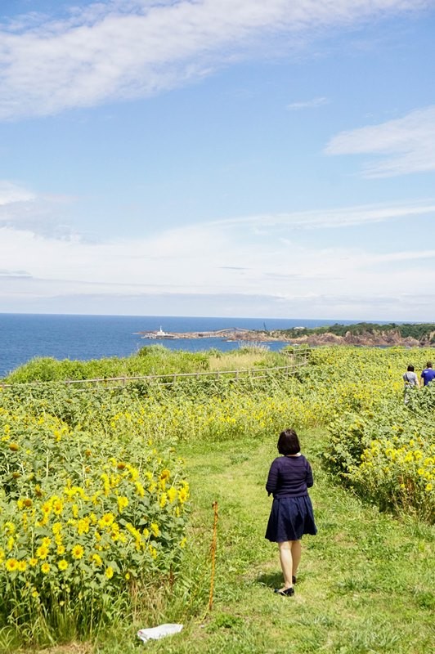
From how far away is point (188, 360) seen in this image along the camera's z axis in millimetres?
24031

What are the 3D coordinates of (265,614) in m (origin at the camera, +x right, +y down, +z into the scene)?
(0.43, 2.60, 5.08)

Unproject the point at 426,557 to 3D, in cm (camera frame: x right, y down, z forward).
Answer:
(234, 257, 627)

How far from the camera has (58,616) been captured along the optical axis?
14.6ft

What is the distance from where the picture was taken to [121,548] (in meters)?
4.76

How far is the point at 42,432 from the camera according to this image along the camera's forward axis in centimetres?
754

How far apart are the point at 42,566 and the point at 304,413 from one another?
35.7 feet

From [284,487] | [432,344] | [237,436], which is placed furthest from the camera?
[432,344]

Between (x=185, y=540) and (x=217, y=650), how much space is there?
1.12m

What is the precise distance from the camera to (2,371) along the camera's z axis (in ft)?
192

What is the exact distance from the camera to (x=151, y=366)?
21.8m

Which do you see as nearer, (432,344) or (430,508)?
(430,508)

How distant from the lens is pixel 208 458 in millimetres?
11555

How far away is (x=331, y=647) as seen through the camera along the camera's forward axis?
4422 millimetres

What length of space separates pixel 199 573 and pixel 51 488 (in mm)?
1731

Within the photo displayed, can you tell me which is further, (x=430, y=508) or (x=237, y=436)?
(x=237, y=436)

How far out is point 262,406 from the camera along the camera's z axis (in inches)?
573

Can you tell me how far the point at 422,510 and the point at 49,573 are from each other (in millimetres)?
5138

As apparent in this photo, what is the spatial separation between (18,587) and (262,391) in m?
14.7

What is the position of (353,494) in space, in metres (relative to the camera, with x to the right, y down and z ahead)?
(2.09, 2.56, 8.60)

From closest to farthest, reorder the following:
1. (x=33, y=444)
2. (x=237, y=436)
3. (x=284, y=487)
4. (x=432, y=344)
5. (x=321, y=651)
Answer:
(x=321, y=651), (x=284, y=487), (x=33, y=444), (x=237, y=436), (x=432, y=344)

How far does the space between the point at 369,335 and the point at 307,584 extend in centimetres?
6527

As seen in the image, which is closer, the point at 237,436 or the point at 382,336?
the point at 237,436
